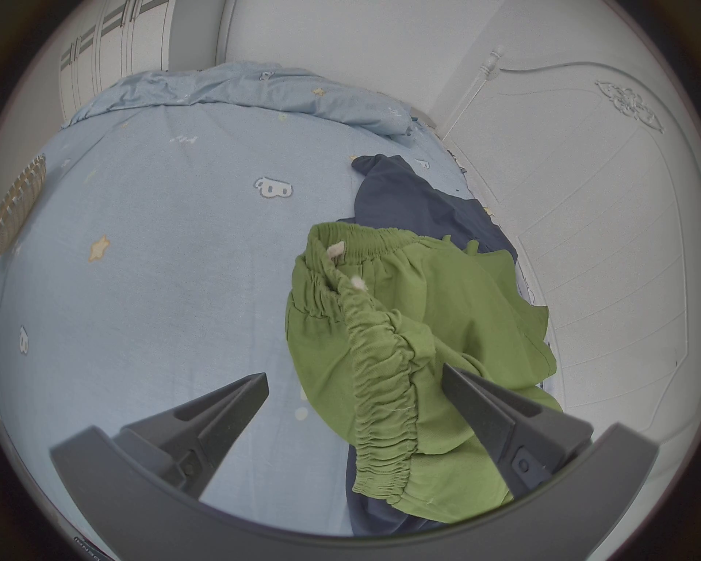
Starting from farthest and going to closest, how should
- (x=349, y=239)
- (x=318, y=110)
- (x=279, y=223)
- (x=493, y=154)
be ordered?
(x=493, y=154) > (x=318, y=110) > (x=279, y=223) > (x=349, y=239)

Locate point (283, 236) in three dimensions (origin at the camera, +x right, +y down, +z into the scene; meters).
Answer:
(-0.073, -0.049, 0.201)

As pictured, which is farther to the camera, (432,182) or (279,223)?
(432,182)

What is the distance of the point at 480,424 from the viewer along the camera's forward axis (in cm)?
5.7

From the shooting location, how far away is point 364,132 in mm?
418

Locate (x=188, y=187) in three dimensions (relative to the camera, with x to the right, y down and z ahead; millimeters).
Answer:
(-209, -120, 183)

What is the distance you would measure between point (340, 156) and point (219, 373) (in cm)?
37.3

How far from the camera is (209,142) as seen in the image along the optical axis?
232 millimetres

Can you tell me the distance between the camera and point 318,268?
11.4cm

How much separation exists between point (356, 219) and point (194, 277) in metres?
0.196

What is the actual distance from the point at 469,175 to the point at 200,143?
2.386ft

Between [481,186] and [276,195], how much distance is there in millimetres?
649

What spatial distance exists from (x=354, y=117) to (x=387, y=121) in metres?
0.090

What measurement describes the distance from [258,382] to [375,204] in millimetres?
254

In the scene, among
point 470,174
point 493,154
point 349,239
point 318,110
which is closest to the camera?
point 349,239

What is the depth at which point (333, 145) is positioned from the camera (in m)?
0.331

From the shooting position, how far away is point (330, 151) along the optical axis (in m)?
0.317

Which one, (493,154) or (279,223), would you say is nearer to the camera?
(279,223)

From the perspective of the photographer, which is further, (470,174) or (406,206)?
(470,174)

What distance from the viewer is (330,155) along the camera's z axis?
0.309 meters

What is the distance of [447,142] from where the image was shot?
70.4 cm

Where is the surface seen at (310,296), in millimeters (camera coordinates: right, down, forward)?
(-24, 9, 115)

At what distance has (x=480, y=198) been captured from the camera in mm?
483
